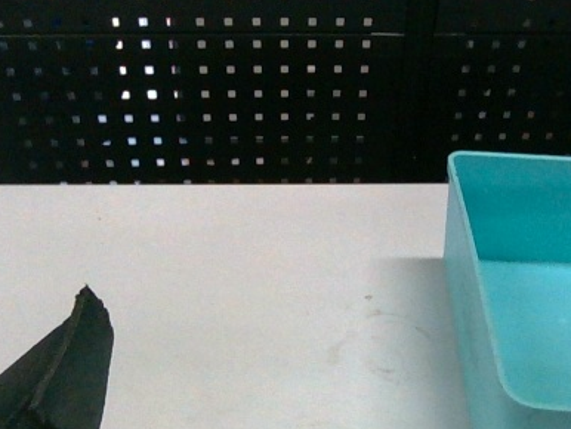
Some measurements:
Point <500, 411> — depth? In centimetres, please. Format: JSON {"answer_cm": 28.7}
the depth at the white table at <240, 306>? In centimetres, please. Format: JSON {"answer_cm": 45.9}
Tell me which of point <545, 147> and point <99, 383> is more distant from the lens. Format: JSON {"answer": "point <545, 147>"}
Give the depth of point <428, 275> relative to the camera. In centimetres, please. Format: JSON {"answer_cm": 48.0}
